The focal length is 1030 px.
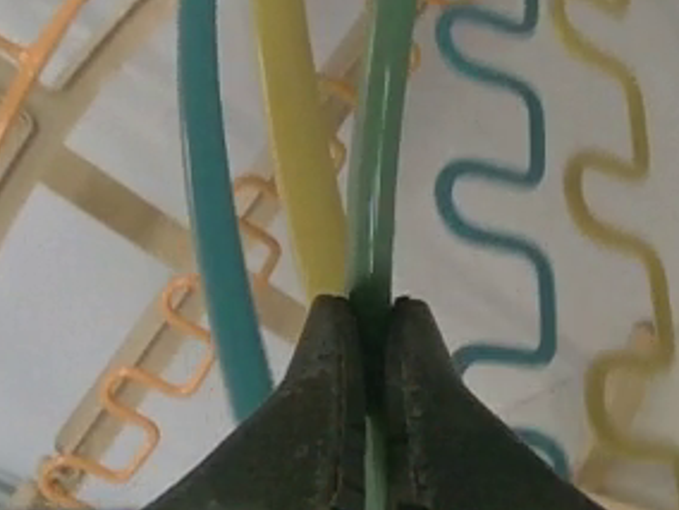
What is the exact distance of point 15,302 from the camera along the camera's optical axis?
85.7 cm

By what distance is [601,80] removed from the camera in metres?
0.593

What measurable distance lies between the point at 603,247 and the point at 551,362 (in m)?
0.138

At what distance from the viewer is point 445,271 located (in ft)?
2.450

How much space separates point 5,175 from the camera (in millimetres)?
449

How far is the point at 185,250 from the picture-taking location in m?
0.582

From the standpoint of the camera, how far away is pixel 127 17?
443mm

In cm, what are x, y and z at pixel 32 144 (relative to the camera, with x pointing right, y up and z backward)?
(-13.3, 4.8, -45.3)

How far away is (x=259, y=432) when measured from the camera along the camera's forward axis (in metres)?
0.096

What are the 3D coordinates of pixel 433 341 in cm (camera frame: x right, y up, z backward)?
(1.2, -1.0, -12.5)

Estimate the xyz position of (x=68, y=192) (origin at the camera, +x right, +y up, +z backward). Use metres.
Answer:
(-0.144, 0.034, -0.556)

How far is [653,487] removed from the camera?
0.680m

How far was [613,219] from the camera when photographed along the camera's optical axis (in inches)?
26.56

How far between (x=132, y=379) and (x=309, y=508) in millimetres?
440

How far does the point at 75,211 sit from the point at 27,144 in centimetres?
31.2
